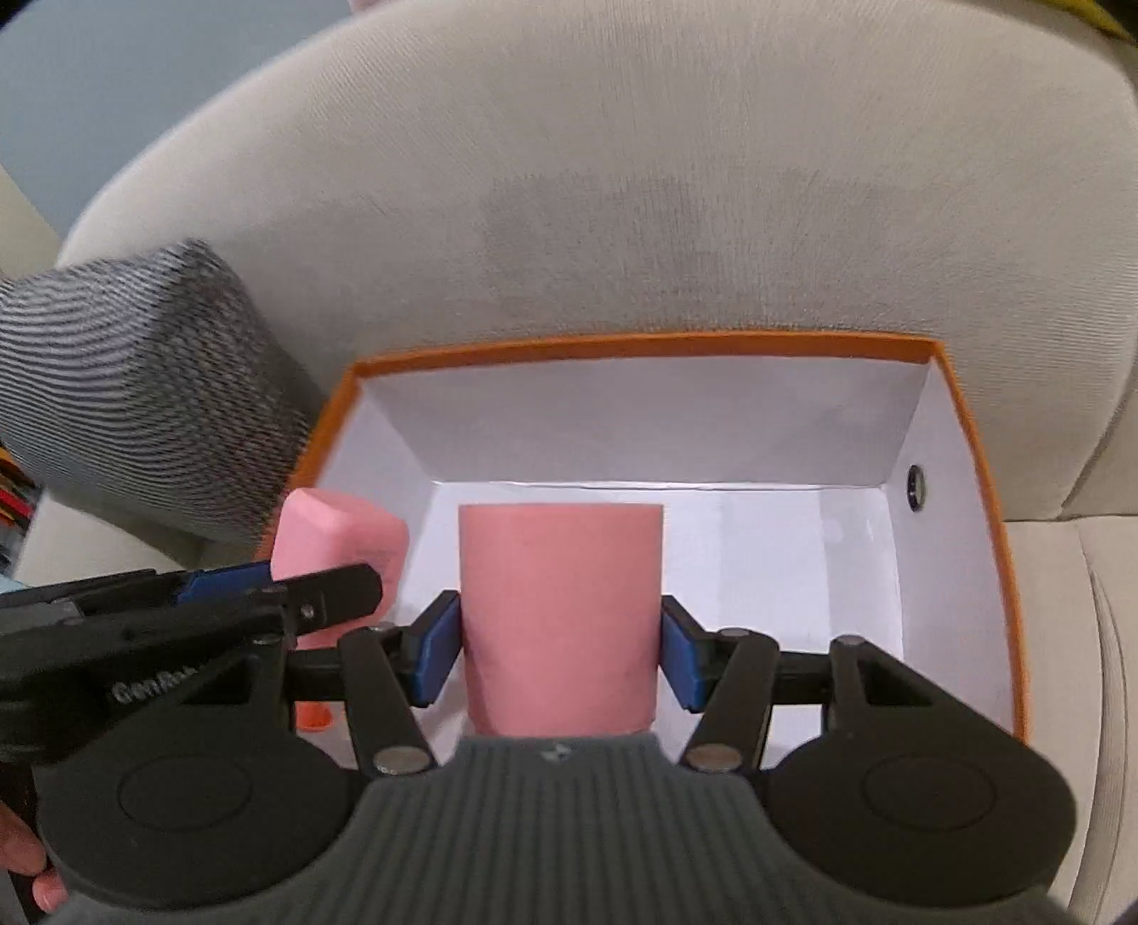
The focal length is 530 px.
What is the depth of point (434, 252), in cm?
23.2
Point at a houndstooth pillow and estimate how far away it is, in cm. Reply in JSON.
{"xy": [148, 386], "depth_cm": 19.8}
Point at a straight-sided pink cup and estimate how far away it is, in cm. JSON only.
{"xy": [559, 589], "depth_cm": 11.0}
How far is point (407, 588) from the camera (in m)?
0.309
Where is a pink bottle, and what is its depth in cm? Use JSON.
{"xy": [326, 528], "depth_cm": 16.5}
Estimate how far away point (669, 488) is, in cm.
29.1
